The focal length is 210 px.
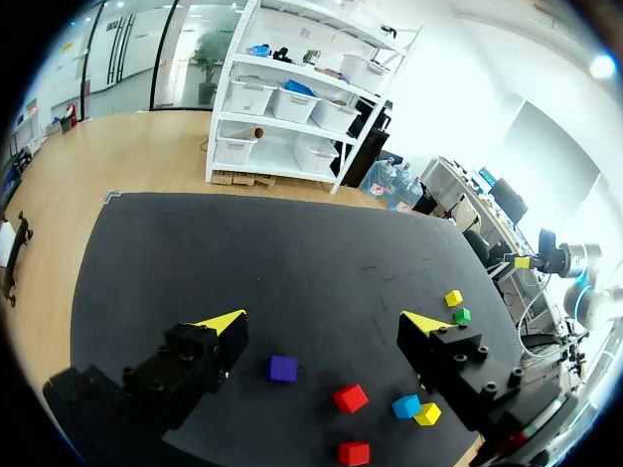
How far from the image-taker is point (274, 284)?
308mm

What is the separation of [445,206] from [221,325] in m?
3.338

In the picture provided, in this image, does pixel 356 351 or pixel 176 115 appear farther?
pixel 176 115

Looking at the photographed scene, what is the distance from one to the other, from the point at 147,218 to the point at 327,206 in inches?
15.26

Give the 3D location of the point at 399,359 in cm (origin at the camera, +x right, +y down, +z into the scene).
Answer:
(14.7, 21.2, 28.3)

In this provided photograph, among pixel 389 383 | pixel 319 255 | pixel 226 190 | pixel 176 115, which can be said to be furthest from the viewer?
pixel 176 115

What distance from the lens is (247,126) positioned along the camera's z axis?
1.351m

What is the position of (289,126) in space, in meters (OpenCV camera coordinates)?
(-0.158, -0.738, 1.309)

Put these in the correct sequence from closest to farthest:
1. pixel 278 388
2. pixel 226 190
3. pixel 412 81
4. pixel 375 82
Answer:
pixel 278 388, pixel 375 82, pixel 226 190, pixel 412 81

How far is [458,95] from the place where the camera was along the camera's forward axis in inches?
69.72

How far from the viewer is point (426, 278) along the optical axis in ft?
1.477

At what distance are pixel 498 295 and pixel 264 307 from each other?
872 millimetres

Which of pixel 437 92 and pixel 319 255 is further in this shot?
pixel 437 92

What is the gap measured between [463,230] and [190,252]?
2.225 metres

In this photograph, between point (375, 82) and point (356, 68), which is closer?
point (356, 68)

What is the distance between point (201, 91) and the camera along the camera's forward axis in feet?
6.780

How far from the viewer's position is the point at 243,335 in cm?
9.9

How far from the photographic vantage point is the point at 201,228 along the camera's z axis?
12.63 inches

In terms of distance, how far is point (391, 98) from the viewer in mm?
1796

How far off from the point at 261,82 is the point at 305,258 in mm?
1306

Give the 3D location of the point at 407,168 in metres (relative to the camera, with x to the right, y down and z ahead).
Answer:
(1.065, -0.734, 2.077)

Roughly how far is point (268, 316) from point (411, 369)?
0.260 m

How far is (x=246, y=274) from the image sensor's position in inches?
11.86
